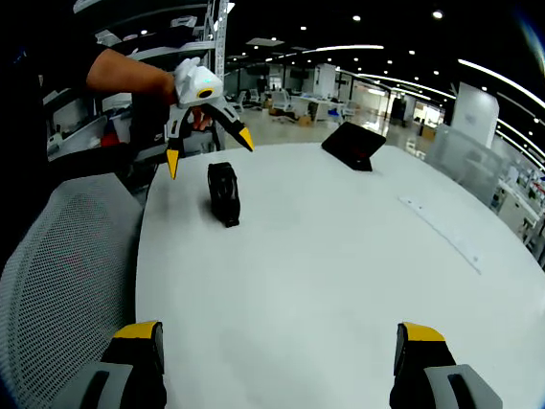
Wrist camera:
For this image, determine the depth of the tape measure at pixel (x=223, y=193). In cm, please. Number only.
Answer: 32.9
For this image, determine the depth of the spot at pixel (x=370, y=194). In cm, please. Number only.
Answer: 43.6
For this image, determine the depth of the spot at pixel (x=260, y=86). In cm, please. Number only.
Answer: 515.8
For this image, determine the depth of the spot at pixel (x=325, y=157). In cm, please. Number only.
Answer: 61.5
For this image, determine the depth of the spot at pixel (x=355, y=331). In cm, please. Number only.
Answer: 18.2
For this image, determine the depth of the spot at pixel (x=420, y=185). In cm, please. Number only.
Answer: 51.5
